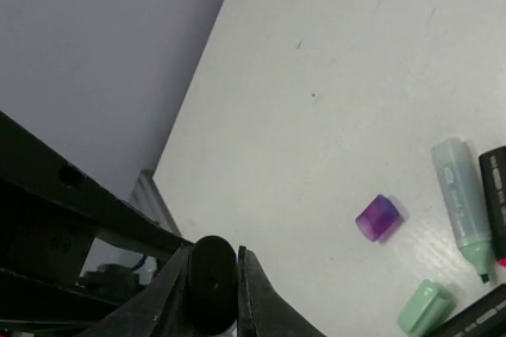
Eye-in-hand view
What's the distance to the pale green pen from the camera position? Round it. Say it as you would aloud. thirteen inches
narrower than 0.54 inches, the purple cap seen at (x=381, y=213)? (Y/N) N
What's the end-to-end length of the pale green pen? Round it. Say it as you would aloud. four inches
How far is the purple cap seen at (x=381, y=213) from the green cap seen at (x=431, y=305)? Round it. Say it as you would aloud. three inches
